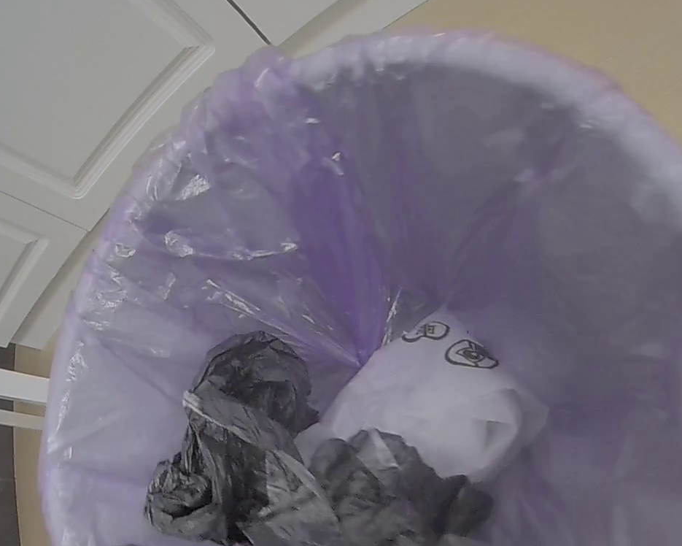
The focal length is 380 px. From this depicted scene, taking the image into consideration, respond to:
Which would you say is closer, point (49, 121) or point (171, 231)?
point (171, 231)

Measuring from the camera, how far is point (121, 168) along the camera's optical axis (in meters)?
0.51

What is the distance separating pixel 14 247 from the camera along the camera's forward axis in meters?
0.50

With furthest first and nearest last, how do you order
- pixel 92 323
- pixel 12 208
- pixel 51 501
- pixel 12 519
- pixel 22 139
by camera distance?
pixel 12 519, pixel 12 208, pixel 22 139, pixel 92 323, pixel 51 501

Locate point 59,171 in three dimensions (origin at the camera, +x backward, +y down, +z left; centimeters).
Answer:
(-46.2, -16.7, 39.7)

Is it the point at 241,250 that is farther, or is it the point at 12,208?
the point at 12,208

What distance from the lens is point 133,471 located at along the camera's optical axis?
141 millimetres

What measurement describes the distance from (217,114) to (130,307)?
0.316 ft

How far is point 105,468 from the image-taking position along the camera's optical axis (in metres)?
0.13

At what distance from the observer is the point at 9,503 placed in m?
0.54

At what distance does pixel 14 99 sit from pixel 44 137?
6.8cm

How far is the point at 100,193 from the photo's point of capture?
51.9 cm

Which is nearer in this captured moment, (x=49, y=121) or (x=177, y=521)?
(x=177, y=521)

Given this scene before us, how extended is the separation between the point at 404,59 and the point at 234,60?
1.466ft

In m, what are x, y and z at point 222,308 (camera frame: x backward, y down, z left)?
(-0.182, 0.016, 0.058)

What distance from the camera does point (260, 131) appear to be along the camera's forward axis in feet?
0.47

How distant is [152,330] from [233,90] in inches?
4.51

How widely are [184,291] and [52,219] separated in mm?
515

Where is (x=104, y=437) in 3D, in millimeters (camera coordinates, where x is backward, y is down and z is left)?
(-141, 72, 109)

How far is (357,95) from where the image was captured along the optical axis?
0.421 feet

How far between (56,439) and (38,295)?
644mm

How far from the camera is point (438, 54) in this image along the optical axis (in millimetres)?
109

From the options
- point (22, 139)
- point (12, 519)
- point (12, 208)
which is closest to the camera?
point (22, 139)
